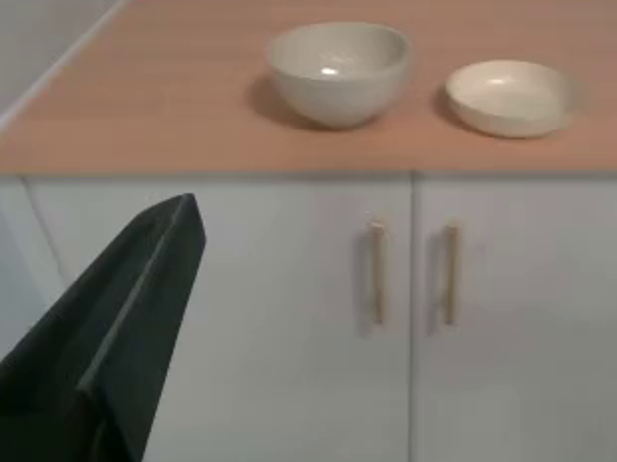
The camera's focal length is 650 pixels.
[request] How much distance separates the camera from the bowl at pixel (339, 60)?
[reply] ~68.5 cm
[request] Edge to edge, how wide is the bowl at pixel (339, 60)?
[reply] ~12.0 cm
